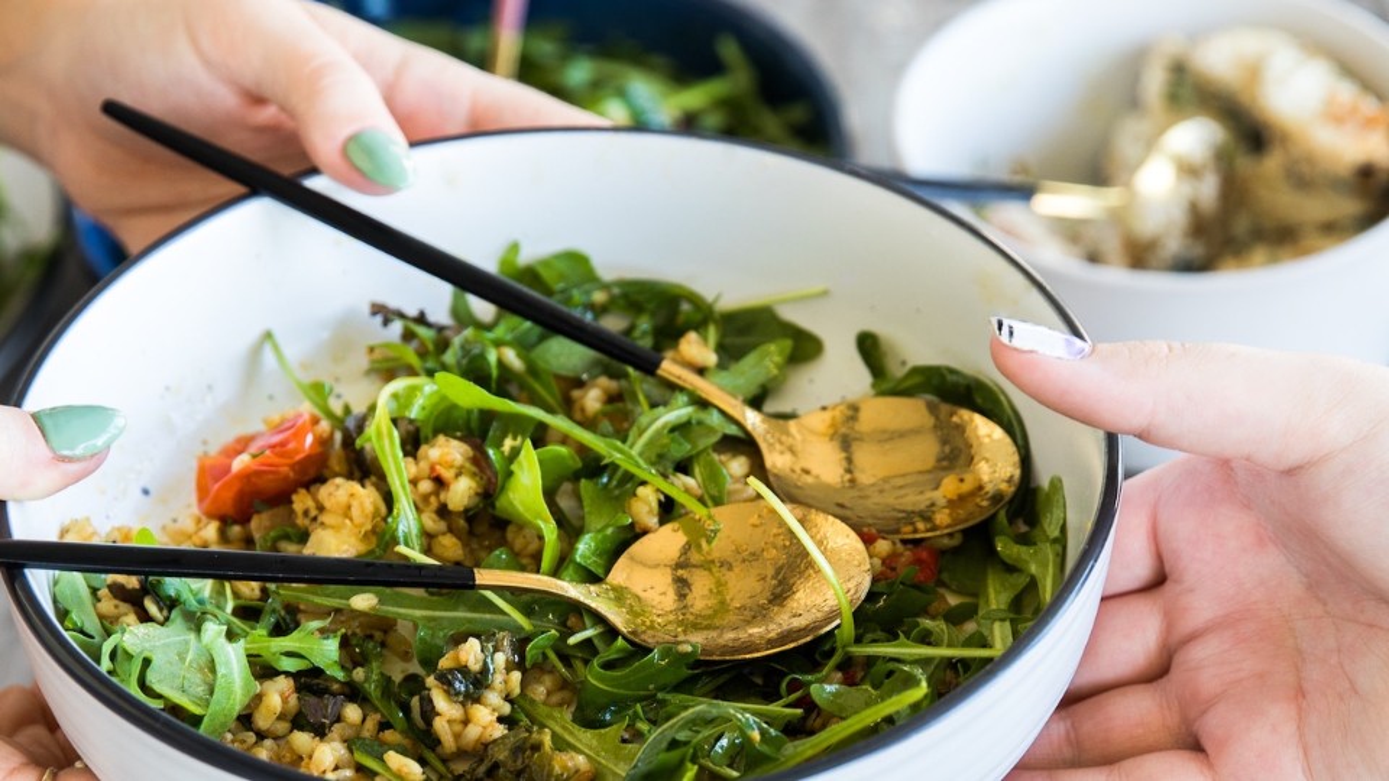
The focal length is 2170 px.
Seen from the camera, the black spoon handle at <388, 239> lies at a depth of 48.0cm.
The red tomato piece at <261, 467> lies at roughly 46.3cm from the camera.
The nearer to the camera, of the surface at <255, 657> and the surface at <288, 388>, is the surface at <255, 657>.
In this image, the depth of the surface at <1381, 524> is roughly 43.2cm.
